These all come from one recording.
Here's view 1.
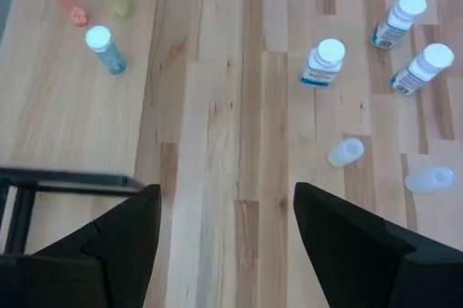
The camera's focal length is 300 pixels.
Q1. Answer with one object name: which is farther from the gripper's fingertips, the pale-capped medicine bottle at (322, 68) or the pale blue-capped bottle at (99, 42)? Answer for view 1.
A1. the pale-capped medicine bottle

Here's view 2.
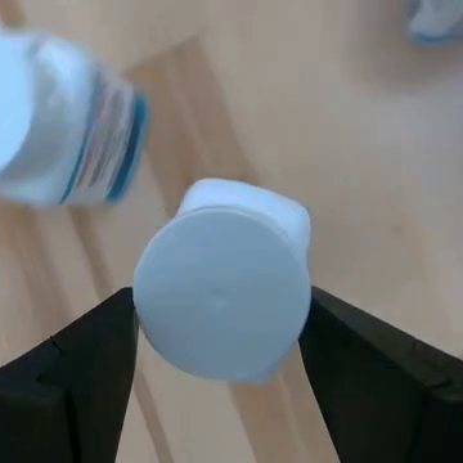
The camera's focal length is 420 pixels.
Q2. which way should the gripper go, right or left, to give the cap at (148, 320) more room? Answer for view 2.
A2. right

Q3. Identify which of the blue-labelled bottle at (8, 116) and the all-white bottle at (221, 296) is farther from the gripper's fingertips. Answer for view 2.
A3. the blue-labelled bottle

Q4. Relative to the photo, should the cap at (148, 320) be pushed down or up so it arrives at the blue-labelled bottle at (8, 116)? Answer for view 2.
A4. up

